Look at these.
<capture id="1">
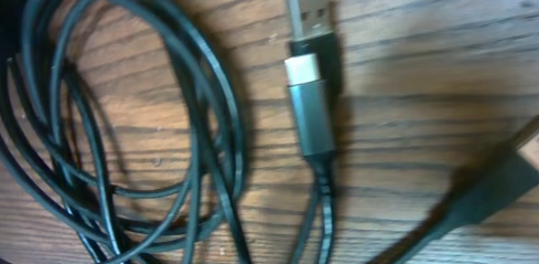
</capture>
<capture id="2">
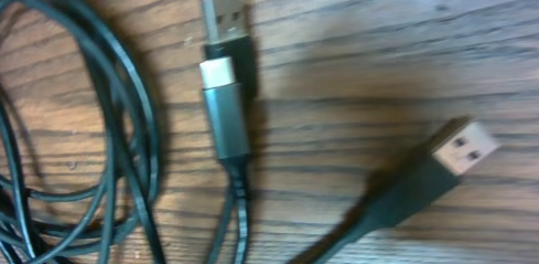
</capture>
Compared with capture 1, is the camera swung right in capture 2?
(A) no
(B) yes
B

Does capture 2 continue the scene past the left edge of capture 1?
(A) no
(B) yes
A

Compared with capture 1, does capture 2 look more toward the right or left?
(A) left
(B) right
B

